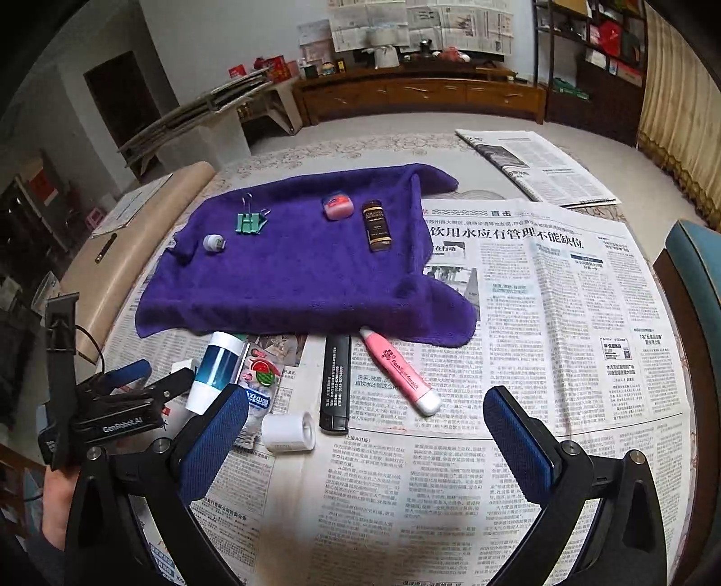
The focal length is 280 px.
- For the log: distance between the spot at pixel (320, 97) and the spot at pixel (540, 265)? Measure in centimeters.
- The distance is about 208.1cm.
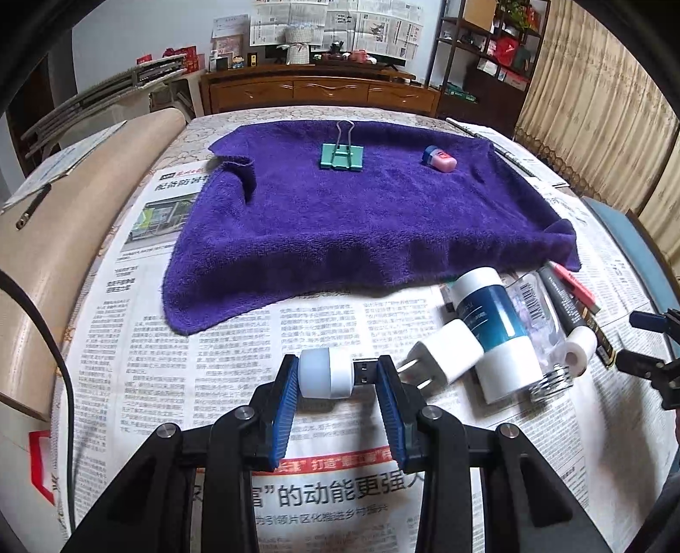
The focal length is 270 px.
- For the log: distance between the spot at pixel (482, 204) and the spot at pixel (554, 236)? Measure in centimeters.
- The distance is about 8.9cm.
